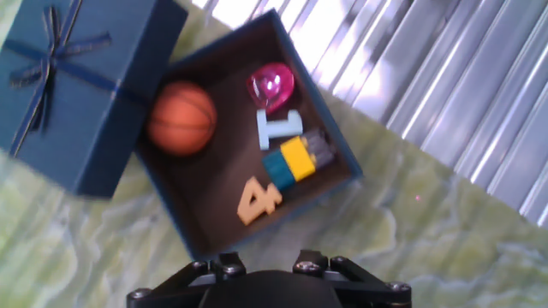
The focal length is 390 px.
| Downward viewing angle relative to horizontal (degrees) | 87 |
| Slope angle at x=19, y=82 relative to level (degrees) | 25 |
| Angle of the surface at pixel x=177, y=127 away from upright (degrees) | 72 |
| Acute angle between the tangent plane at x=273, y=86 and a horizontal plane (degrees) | 13 |
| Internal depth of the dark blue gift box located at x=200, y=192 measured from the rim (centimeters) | 6.1 |
